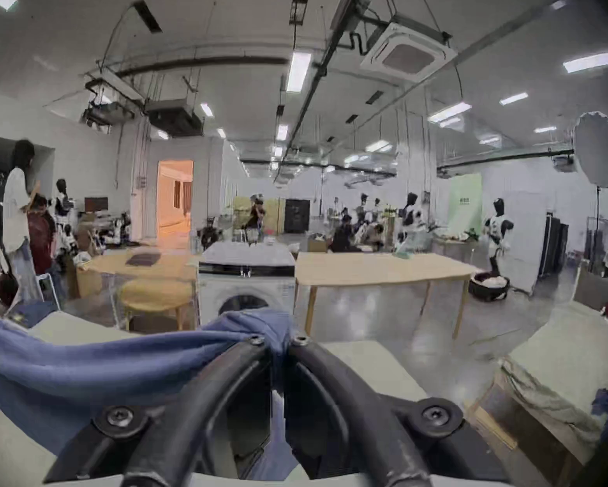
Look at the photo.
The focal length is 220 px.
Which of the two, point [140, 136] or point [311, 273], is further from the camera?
Point [140, 136]
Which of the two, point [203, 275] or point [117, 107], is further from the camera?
Point [117, 107]
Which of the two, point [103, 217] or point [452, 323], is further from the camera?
Point [103, 217]
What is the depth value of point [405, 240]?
13.0 feet
